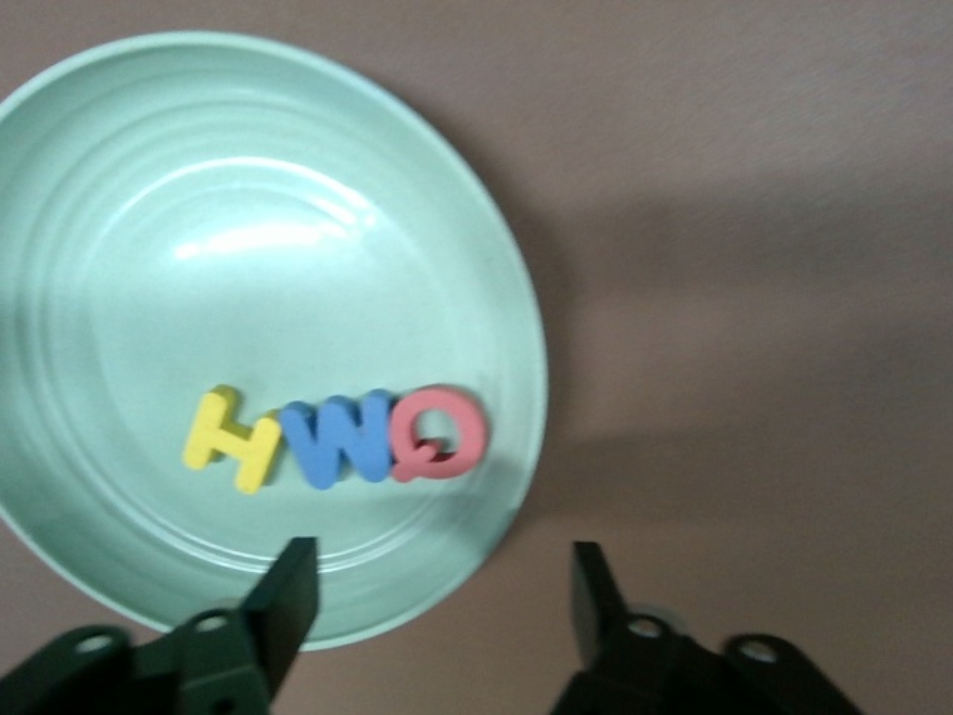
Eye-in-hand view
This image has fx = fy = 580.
**Question:** If a pan meant to centre the yellow letter went the right way but far too far, which edge of the view would the yellow letter drift toward, right or left?
**Answer:** Right

**Question:** If the gripper swept sideways toward the yellow letter, which of its sides, left or right, would the gripper reach first, as seen from the camera?
**Answer:** Right

